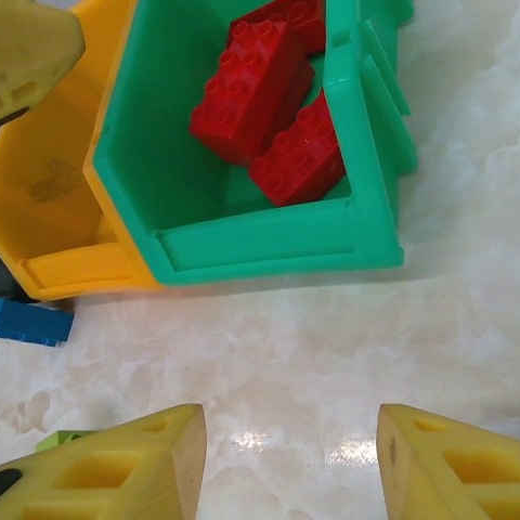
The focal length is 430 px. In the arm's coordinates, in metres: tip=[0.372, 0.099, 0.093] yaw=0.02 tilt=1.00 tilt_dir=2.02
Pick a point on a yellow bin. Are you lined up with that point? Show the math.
Yellow bin: at (52, 222)
Spot straight below the gripper: (412, 436)
Error right in the picture ~ -0.210 m
Error up in the picture ~ 0.134 m
Picture right, in the arm's axes = (cos(yaw), sin(yaw)) = (cos(0.02), sin(0.02)) = (1.000, 0.020)
Picture up, in the arm's axes = (-sin(yaw), cos(yaw)) = (-0.020, 1.000)
Move = error right * picture right + error up * picture up = -0.210 * (1.000, 0.020) + 0.134 * (-0.020, 1.000) = (-0.213, 0.130) m
New position = tip + move = (0.372, 0.099) + (-0.213, 0.130) = (0.159, 0.229) m
Distance to move = sqrt((-0.213)**2 + 0.130**2) = 0.250 m
Lined up (within 0.02 m)? 0.250 >= 0.02, so no
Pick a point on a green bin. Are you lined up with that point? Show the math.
Green bin: at (210, 195)
Spot straight below the gripper: (412, 436)
Error right in the picture ~ -0.090 m
Error up in the picture ~ 0.124 m
Picture right, in the arm's axes = (cos(yaw), sin(yaw)) = (cos(0.02), sin(0.02)) = (1.000, 0.020)
Picture up, in the arm's axes = (-sin(yaw), cos(yaw)) = (-0.020, 1.000)
Move = error right * picture right + error up * picture up = -0.090 * (1.000, 0.020) + 0.124 * (-0.020, 1.000) = (-0.092, 0.122) m
New position = tip + move = (0.372, 0.099) + (-0.092, 0.122) = (0.280, 0.221) m
Distance to move = sqrt((-0.092)**2 + 0.122**2) = 0.153 m
Lined up (within 0.02 m)? 0.153 >= 0.02, so no
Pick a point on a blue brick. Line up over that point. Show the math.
Blue brick: at (1, 319)
Spot straight below the gripper: (412, 436)
Error right in the picture ~ -0.231 m
Error up in the picture ~ 0.071 m
Picture right, in the arm's axes = (cos(yaw), sin(yaw)) = (cos(0.02), sin(0.02)) = (1.000, 0.020)
Picture up, in the arm's axes = (-sin(yaw), cos(yaw)) = (-0.020, 1.000)
Move = error right * picture right + error up * picture up = -0.231 * (1.000, 0.020) + 0.071 * (-0.020, 1.000) = (-0.232, 0.066) m
New position = tip + move = (0.372, 0.099) + (-0.232, 0.066) = (0.140, 0.165) m
Distance to move = sqrt((-0.232)**2 + 0.066**2) = 0.241 m
Already lined up (within 0.02 m)? 0.241 >= 0.02, so no
